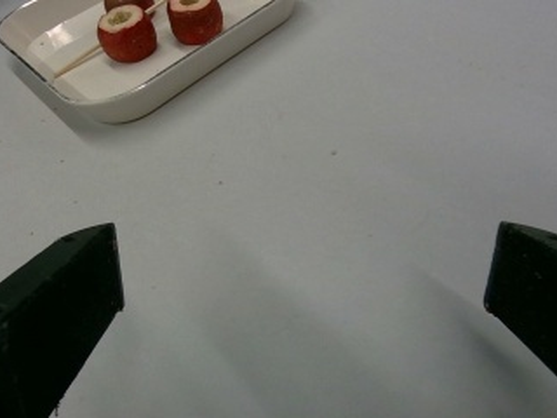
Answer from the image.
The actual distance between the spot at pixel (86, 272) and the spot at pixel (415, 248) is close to 9.6 centimetres.
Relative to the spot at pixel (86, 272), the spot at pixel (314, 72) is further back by 11.1 centimetres.
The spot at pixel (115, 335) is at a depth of 11.8 centimetres.
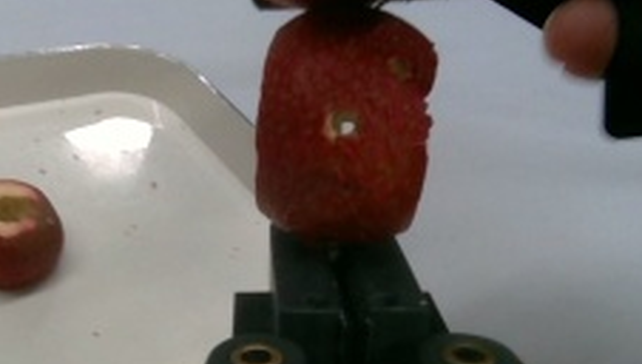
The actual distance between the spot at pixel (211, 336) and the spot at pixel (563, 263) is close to 15.4 centimetres.
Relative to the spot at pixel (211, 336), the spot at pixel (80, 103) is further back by 6.3 centimetres.
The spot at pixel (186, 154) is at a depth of 22.5 centimetres.
